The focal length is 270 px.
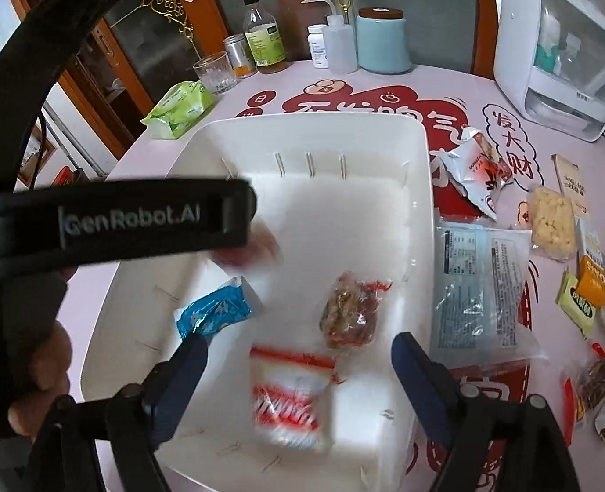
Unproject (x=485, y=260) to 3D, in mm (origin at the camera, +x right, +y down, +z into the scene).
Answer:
(159, 11, 194)

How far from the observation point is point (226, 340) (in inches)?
9.17

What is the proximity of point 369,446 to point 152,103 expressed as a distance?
1.150 metres

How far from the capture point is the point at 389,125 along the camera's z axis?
23.0cm

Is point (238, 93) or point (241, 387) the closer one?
point (241, 387)

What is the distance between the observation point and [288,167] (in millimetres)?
313

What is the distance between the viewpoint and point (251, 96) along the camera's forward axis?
0.474 m

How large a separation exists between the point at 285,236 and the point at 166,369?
0.683 feet

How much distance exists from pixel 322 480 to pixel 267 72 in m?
0.689

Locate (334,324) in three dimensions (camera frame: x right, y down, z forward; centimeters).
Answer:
(2.5, 5.9, 19.7)

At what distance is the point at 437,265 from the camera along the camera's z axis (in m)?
0.210

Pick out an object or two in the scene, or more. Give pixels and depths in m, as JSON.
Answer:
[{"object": "white bin", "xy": [423, 166], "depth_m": 0.194}, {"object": "red-and-white cookie bag", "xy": [292, 399], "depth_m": 0.180}, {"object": "brown snack pack", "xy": [351, 309], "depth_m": 0.199}, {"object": "blue wrapper", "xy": [213, 311], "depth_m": 0.227}]

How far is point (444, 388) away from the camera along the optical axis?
0.230 feet

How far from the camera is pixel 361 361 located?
19.9cm

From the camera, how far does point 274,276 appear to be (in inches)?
10.11

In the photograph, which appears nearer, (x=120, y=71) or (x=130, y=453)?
(x=130, y=453)

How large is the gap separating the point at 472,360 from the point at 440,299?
0.057 metres

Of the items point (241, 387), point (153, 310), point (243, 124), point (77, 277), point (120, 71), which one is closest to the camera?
point (241, 387)
